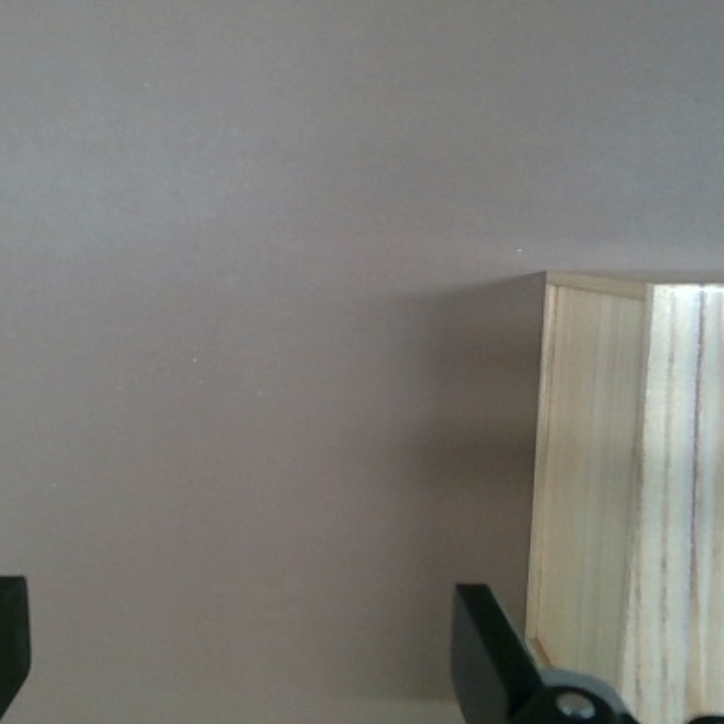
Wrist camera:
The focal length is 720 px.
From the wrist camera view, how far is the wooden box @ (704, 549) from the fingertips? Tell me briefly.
Measured from the fingertips, the wooden box @ (704, 549) is 0.383 meters away.
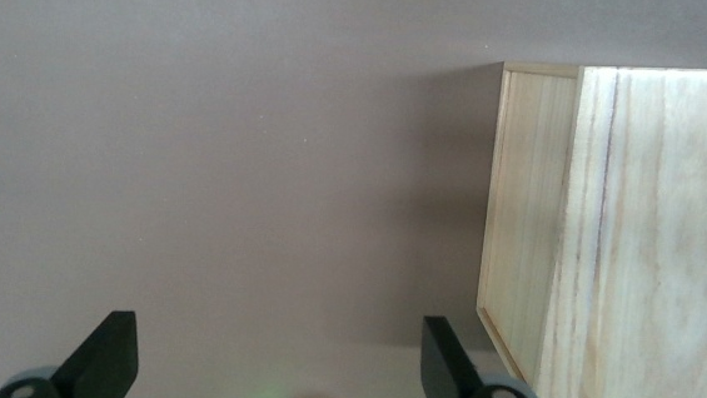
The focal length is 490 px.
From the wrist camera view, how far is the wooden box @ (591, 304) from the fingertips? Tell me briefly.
Measured from the fingertips, the wooden box @ (591, 304) is 0.399 meters away.
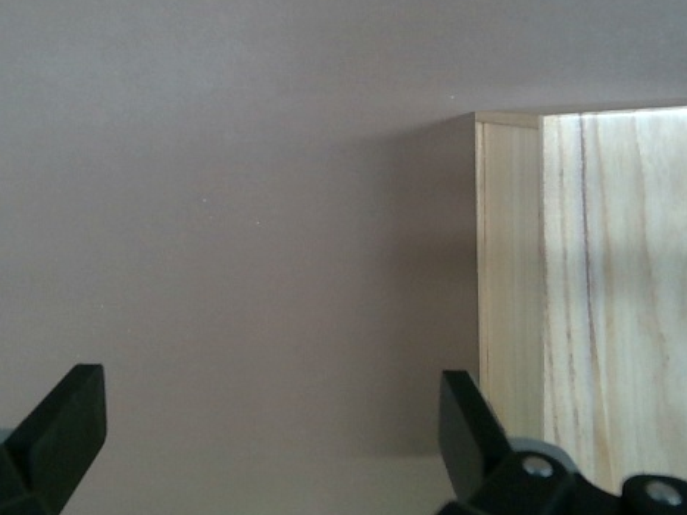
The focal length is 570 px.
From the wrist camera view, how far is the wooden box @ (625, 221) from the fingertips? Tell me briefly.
Measured from the fingertips, the wooden box @ (625, 221) is 0.362 meters away.
